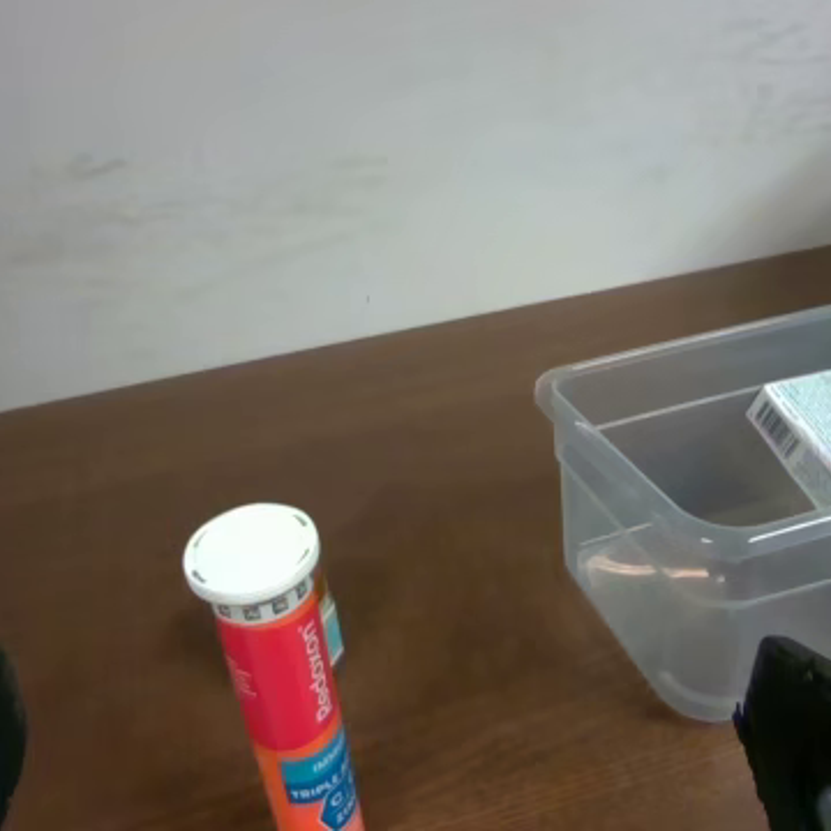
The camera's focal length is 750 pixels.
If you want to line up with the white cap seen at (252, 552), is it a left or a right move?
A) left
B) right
A
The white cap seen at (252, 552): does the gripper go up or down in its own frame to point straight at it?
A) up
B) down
B
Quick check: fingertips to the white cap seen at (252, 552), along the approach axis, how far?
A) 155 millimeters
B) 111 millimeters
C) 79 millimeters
C
